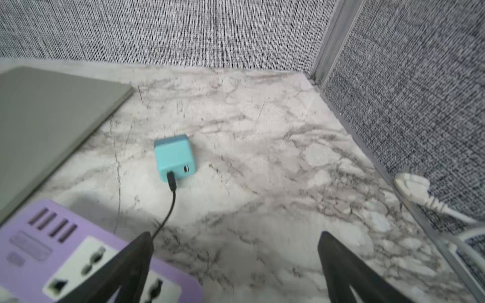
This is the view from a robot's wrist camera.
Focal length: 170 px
Compared to 4 inches, is the teal charger wider?
No

Can you estimate how far the teal charger at pixel (x=174, y=157) is from the purple power strip at pixel (x=78, y=252)? In inches, please.
3.9 inches

which is nearer, the teal charger or the purple power strip
The purple power strip

